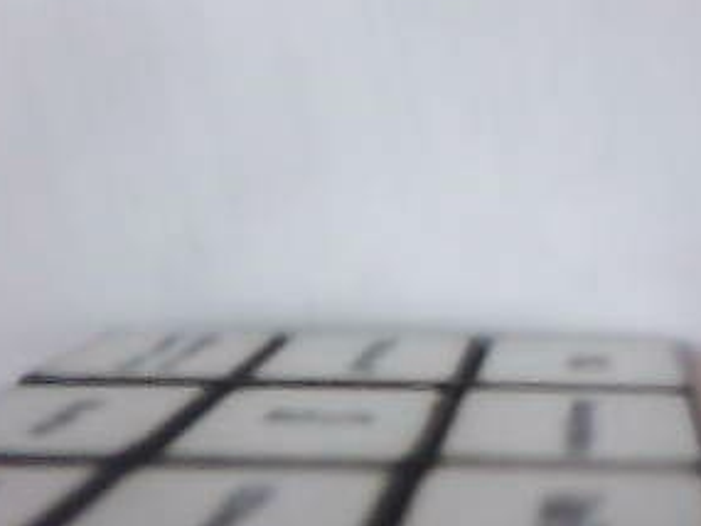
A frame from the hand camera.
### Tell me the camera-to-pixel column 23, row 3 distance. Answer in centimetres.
Maybe 12 cm.

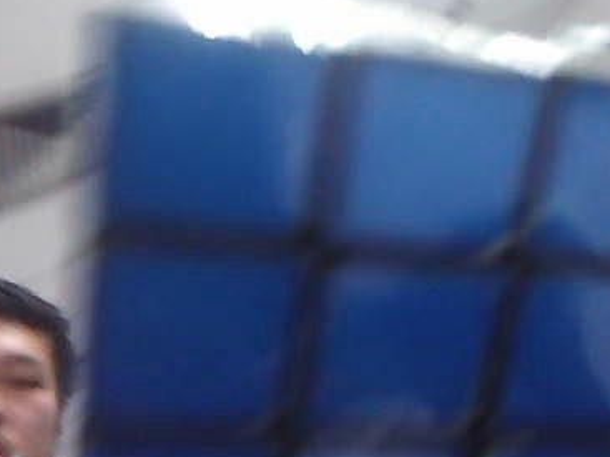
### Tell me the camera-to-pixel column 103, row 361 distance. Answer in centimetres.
Maybe 8 cm.

